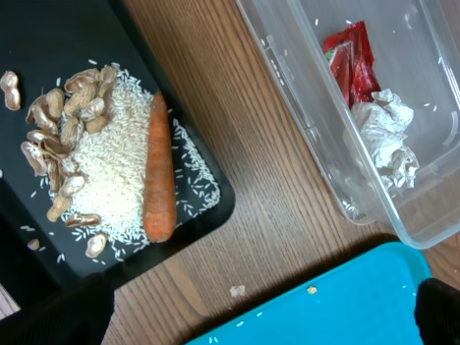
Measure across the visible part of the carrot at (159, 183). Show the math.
Actual size: about 12.5 cm
Opposite edges: (159, 93), (159, 241)
Size in the image = 241 - 93 = 148 px
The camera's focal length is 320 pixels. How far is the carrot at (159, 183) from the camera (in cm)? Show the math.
Depth = focal length * actual size / size in the image = 320 * 12.5 / 148 = 27.0 cm
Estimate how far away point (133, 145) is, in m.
0.27
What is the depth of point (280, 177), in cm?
31.8
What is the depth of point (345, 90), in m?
0.29
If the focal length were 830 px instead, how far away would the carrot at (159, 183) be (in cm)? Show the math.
Depth = focal length * actual size / size in the image = 830 * 12.5 / 148 = 70.1 cm
